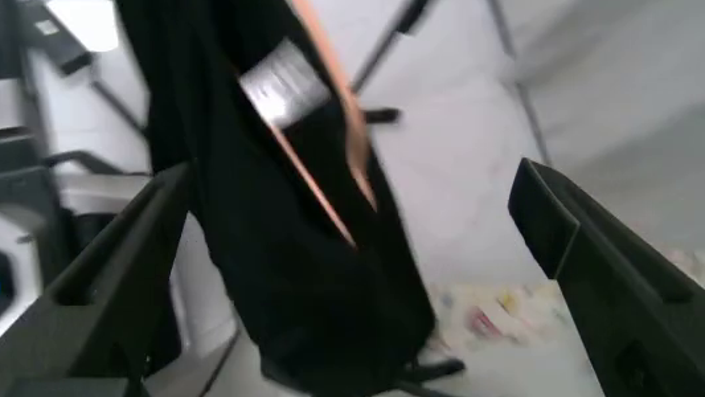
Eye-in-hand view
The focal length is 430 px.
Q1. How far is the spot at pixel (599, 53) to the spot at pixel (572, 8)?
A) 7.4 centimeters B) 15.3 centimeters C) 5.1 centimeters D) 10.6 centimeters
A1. B

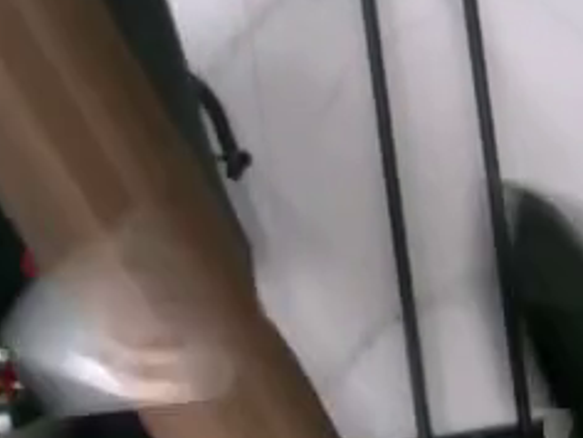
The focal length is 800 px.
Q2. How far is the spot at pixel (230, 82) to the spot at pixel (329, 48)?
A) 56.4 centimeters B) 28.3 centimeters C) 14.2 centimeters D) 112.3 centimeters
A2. C

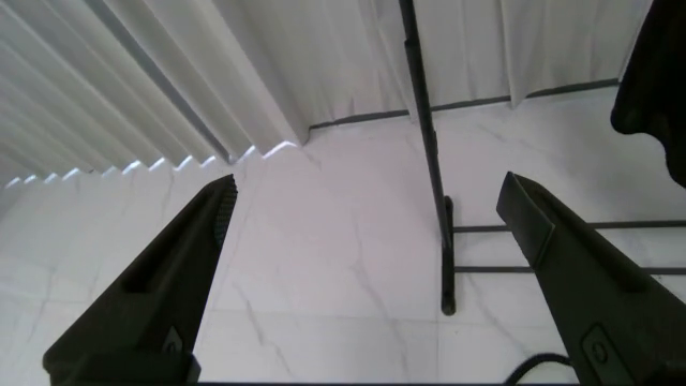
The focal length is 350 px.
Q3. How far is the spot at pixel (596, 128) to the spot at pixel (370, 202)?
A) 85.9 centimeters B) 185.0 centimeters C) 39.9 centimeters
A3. A

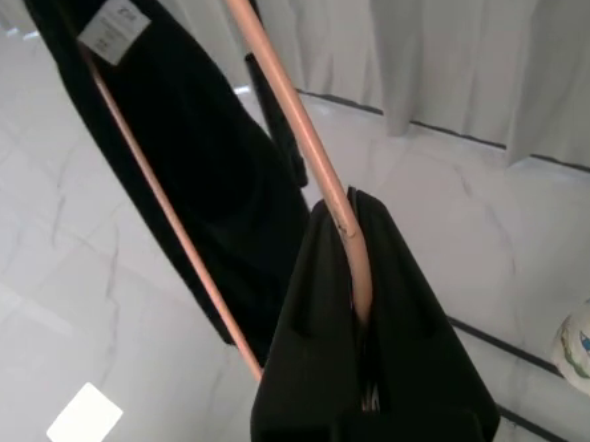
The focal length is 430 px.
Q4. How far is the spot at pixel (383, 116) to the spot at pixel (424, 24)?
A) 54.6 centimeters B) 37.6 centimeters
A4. B

